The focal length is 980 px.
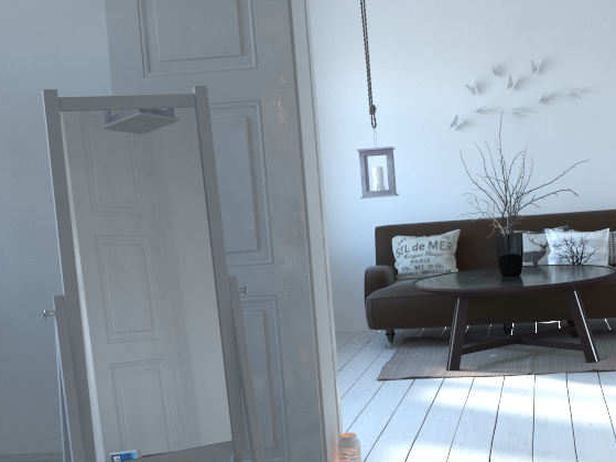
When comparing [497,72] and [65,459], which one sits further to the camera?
[497,72]

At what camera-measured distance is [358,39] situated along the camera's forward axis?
25.0 ft

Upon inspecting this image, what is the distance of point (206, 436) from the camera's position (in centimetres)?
300

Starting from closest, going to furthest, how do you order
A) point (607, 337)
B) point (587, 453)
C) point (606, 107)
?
point (587, 453), point (607, 337), point (606, 107)

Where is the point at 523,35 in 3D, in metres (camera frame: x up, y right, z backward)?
(1.48, 1.64, -7.32)

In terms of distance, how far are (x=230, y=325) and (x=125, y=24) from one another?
50.1 inches

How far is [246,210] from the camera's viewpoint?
3.63m

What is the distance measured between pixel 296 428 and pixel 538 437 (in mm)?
1179

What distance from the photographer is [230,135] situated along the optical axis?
3.62 meters

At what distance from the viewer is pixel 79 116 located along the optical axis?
2947mm

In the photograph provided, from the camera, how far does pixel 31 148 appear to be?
12.9ft

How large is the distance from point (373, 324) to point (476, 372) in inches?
47.9

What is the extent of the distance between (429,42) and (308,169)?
4061 millimetres

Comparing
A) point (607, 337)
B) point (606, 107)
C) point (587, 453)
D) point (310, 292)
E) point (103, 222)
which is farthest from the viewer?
point (606, 107)

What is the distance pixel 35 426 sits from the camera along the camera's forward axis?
4.01 meters

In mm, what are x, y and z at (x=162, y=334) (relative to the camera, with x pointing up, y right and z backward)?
(-311, -434, -2978)

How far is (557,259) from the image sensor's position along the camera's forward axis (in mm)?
6793

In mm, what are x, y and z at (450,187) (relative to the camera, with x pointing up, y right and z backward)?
(334, 1103, -7521)

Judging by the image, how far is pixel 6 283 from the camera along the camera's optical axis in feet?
13.1

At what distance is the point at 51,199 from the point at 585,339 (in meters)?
3.27

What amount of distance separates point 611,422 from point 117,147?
2.59 m

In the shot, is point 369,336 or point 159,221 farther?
point 369,336

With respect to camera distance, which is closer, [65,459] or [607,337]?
[65,459]
